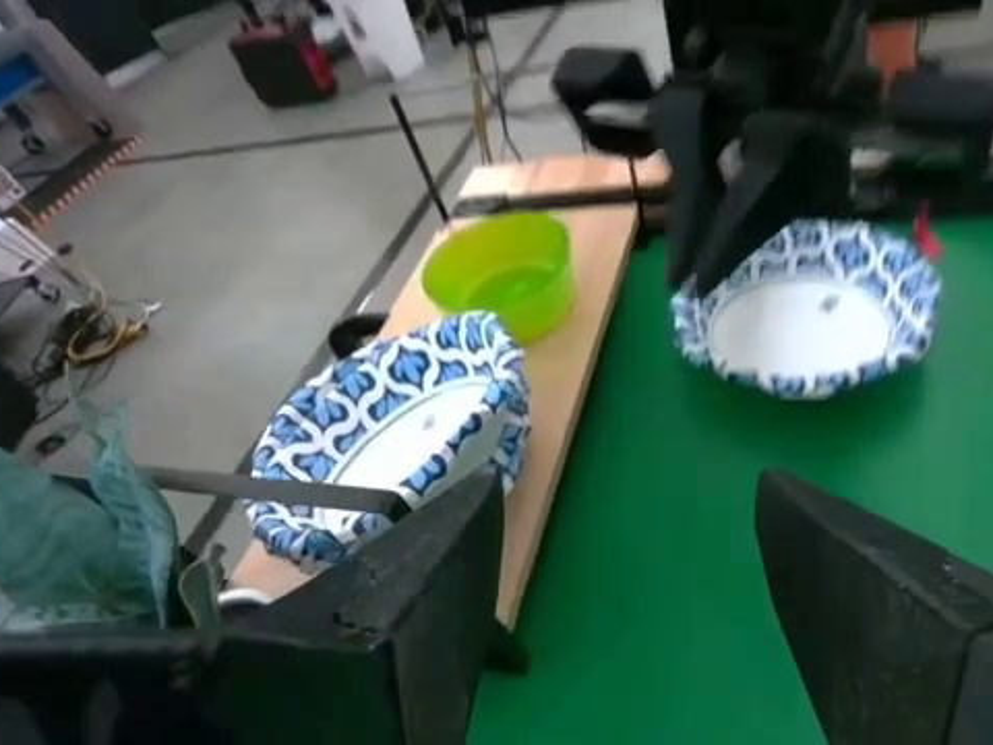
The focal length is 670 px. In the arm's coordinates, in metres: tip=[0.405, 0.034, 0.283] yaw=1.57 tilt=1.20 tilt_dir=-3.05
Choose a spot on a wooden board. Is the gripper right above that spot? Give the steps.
Wooden board: pixel (561, 354)
Spot straight below the gripper: below the picture
Gap right in the picture ~ -0.070 m
Gap up in the picture ~ 0.313 m
Picture right, in the arm's axes = (cos(yaw), sin(yaw)) = (cos(1.57), sin(1.57)) = (0.001, 1.000)
Picture up, in the arm's axes = (-sin(yaw), cos(yaw)) = (-1.000, 0.001)
Move = gap right * picture right + gap up * picture up = -0.070 * (0.001, 1.000) + 0.313 * (-1.000, 0.001) = (-0.313, -0.070) m
Goal = tip + move = (0.405, 0.034) + (-0.313, -0.070) = (0.092, -0.036) m
Length of the move = sqrt((-0.313)**2 + (-0.070)**2) = 0.321 m
Lined up (within 0.02 m)? 0.321 >= 0.02, so no
